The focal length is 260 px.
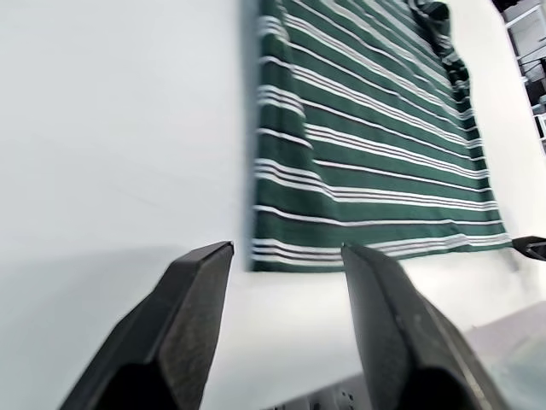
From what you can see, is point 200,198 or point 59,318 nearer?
point 59,318

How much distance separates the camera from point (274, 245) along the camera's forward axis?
0.13 m

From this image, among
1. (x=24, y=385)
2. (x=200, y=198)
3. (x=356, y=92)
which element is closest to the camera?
(x=24, y=385)

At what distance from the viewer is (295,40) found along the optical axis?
0.17 m

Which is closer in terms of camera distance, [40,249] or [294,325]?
[40,249]

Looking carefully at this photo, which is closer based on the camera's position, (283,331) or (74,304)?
(74,304)

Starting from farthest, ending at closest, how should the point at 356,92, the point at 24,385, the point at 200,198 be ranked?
1. the point at 356,92
2. the point at 200,198
3. the point at 24,385

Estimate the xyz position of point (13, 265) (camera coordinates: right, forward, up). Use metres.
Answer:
(-0.083, 0.080, -0.013)

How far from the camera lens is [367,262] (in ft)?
0.25

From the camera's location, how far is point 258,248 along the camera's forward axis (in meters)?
0.13

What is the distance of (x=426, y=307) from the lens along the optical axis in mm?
61

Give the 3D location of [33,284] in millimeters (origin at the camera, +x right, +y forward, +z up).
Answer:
(-78, 82, -20)

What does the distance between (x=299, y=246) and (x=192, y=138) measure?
0.08 m

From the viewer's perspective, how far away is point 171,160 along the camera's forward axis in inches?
4.47

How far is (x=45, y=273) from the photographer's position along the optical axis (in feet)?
0.28

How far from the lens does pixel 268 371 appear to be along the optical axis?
12.2 centimetres

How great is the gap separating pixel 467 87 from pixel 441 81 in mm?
53

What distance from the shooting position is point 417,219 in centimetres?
21.9

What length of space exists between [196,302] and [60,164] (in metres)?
0.07

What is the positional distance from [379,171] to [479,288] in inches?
6.72

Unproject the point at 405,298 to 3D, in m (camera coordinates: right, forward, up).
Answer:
(0.030, 0.062, -0.018)

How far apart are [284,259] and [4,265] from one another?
0.342 feet

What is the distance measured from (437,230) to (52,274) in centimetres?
26.3
